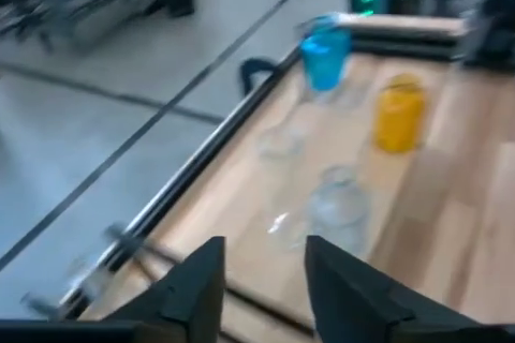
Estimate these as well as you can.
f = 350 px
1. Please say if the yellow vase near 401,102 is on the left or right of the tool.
right
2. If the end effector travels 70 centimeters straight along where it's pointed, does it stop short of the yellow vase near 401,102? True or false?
false
